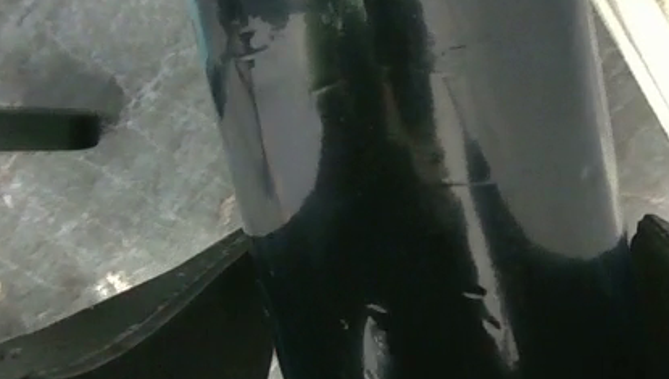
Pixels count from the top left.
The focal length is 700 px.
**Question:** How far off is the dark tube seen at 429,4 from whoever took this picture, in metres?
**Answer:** Somewhere near 0.096 m.

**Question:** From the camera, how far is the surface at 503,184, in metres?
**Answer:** About 0.101 m.

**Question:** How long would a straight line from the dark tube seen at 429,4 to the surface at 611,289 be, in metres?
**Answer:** Roughly 0.056 m in a straight line.

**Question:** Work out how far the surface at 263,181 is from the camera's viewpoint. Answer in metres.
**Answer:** Its depth is about 0.112 m.

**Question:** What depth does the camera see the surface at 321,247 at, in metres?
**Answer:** I'd say 0.109 m.

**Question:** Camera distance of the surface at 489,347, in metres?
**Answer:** It's roughly 0.106 m from the lens.

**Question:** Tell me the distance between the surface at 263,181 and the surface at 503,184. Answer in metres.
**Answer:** I get 0.037 m.

